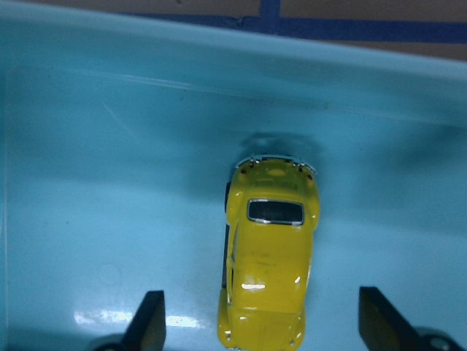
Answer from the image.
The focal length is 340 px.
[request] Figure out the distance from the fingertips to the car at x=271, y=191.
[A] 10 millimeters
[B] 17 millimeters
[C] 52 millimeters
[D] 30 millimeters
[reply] C
